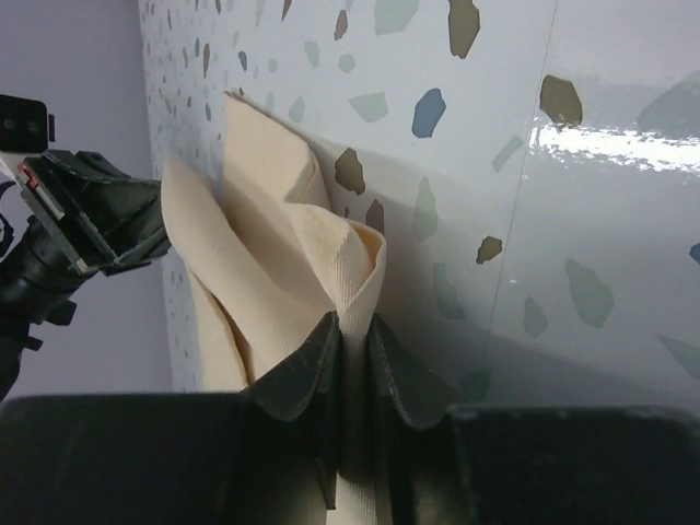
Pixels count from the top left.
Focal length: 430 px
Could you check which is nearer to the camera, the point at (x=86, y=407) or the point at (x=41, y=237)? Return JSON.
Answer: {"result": "point at (x=86, y=407)"}
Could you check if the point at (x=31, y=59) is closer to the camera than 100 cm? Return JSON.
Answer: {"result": true}
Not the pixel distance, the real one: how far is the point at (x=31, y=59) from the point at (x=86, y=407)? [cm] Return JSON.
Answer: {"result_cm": 65.1}
